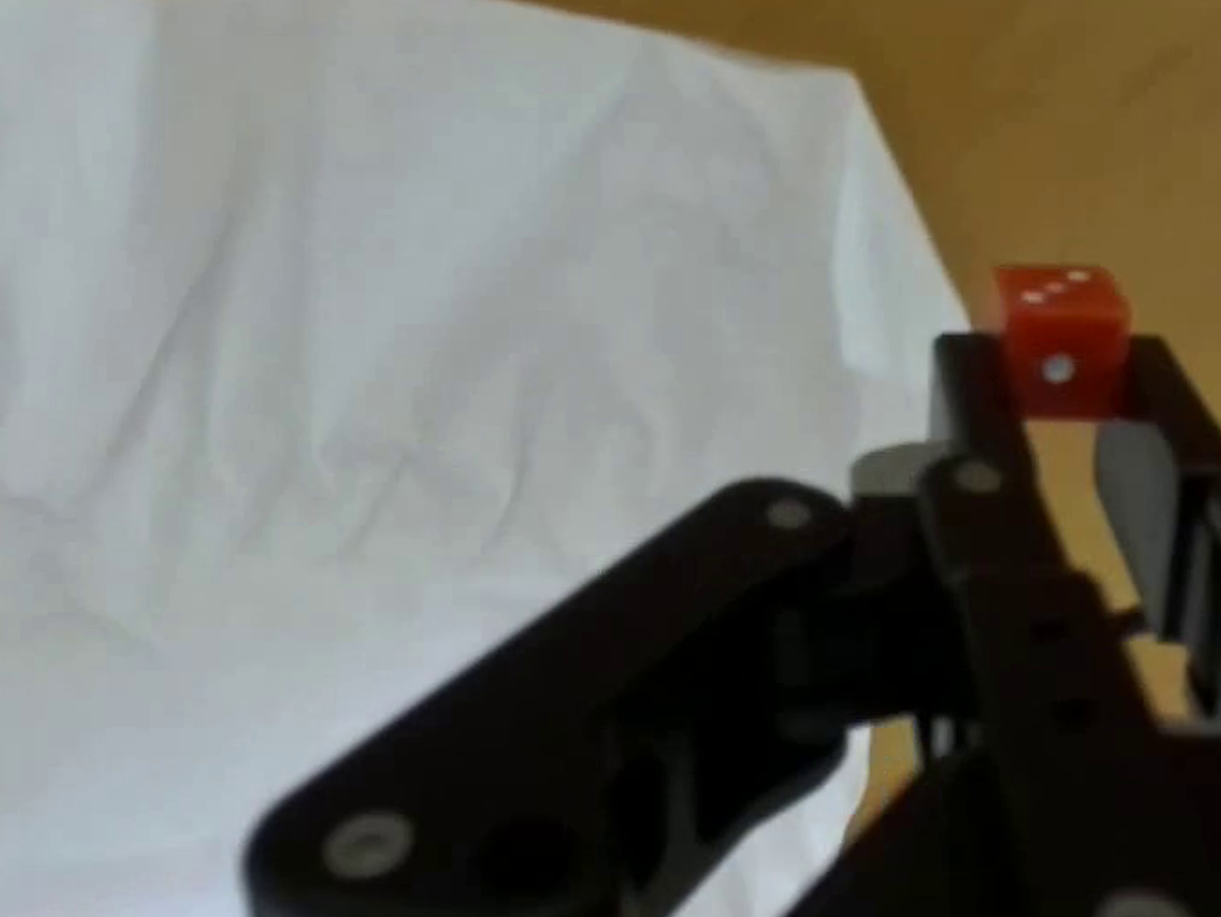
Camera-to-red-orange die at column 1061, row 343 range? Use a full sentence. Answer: From the viewpoint of this photo, the red-orange die at column 1061, row 343 is 0.159 meters away.
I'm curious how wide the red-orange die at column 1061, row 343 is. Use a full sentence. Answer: To fit around the red-orange die at column 1061, row 343, the fingers should spread 0.015 meters.
